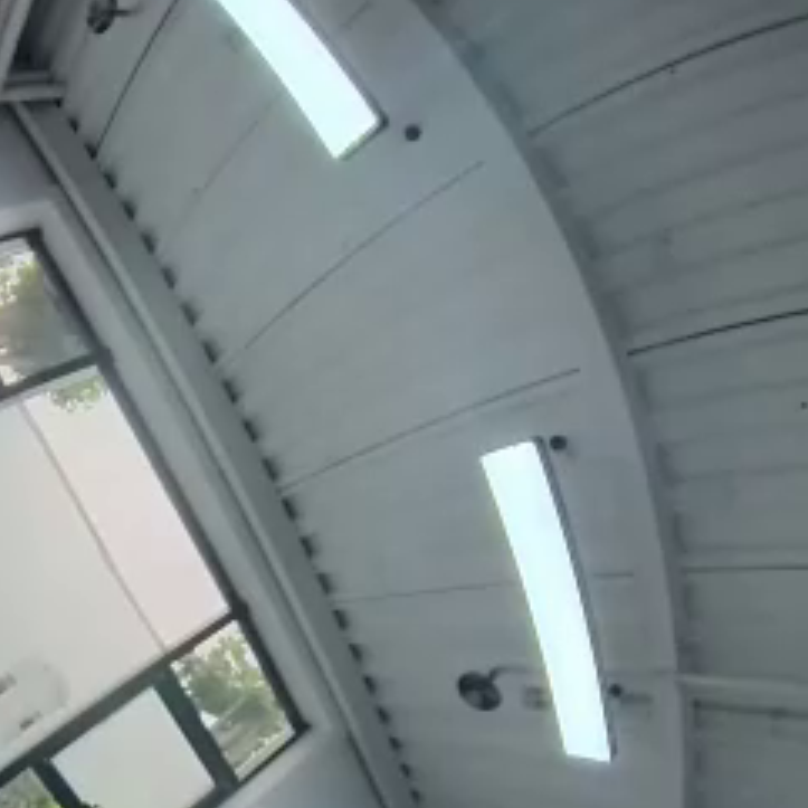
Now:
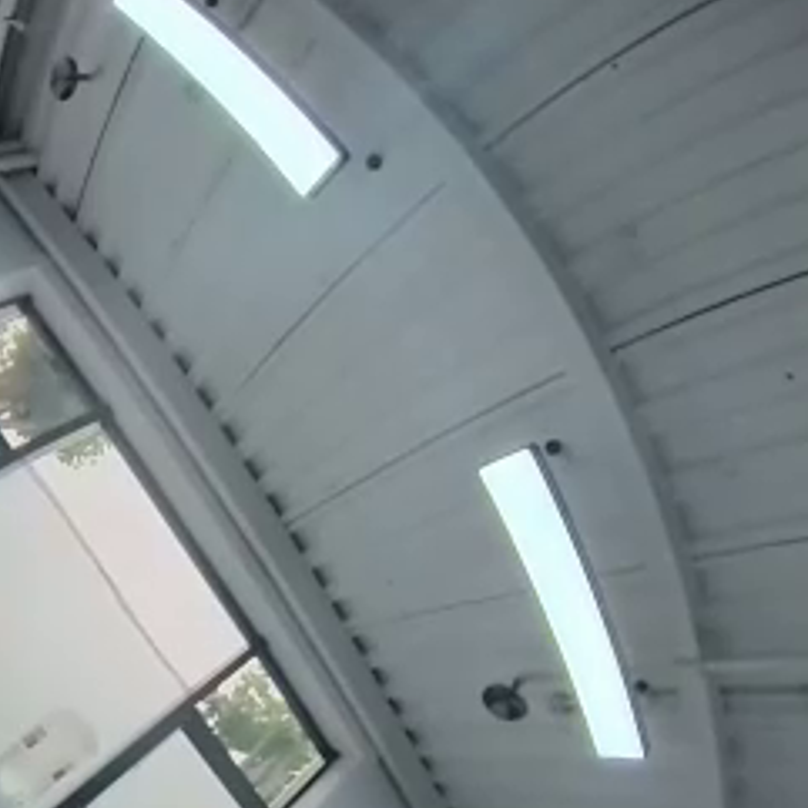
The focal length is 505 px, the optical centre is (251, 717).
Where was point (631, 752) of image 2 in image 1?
[598, 754]
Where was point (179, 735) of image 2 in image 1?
[151, 694]
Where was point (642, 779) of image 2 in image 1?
[605, 781]
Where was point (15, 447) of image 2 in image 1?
[8, 384]
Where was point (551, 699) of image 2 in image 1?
[525, 692]
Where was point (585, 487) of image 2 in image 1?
[584, 487]
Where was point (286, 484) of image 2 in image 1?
[283, 449]
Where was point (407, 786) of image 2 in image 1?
[374, 764]
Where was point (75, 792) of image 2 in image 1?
[41, 743]
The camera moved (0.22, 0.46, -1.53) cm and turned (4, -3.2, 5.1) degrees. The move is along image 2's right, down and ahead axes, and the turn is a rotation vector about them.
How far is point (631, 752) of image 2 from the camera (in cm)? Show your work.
Same point in image 1: (598, 754)
Lens distortion: too large to triangulate
Depth ≈ 160.7 cm
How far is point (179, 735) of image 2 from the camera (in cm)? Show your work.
Same point in image 1: (151, 694)
Lens distortion: small
With the camera's turn undone = (151, 694) rotated by (-4, 3.2, -5.1) degrees = (180, 737)
Parallax in y = 737 - 735 = 2 px, too small to triangulate
Depth ≈ 290.9 cm
